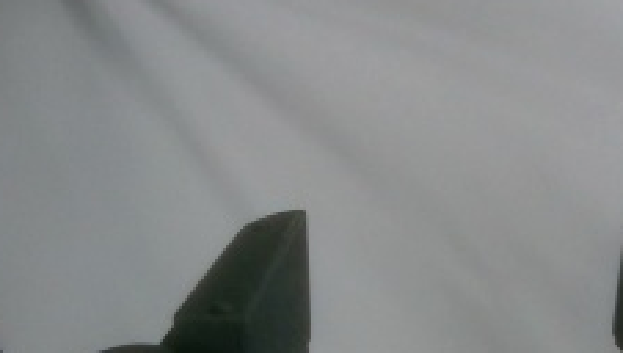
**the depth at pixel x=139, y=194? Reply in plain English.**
Pixel x=139, y=194 is at a depth of 10.9 in.

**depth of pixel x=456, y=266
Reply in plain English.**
Pixel x=456, y=266 is at a depth of 9.8 in.

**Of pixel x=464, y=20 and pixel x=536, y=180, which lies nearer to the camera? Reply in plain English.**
In the depth comparison of pixel x=464, y=20 and pixel x=536, y=180, the closer one is pixel x=536, y=180.

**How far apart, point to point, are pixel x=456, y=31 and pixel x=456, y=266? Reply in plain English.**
The distance from pixel x=456, y=31 to pixel x=456, y=266 is 5.4 in.

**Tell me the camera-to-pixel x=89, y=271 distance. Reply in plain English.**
The estimated depth of pixel x=89, y=271 from the camera is 10.2 in.

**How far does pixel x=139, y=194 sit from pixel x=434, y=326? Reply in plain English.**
A straight line from pixel x=434, y=326 to pixel x=139, y=194 would be 5.5 in long.

